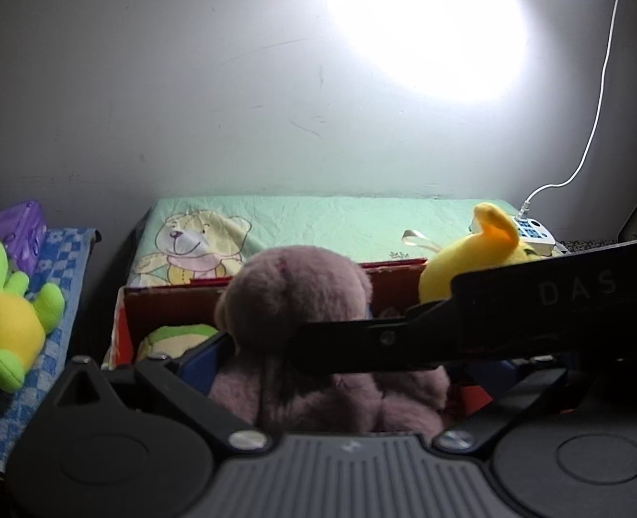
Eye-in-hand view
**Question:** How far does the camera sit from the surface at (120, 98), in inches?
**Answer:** 18.7 in

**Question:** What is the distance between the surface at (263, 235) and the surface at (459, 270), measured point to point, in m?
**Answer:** 0.357 m

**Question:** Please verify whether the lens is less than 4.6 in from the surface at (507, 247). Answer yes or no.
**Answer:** No

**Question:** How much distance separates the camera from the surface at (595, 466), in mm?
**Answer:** 41 mm

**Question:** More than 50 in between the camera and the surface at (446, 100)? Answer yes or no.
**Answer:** No

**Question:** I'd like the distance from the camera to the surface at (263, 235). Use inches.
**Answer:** 21.0 in

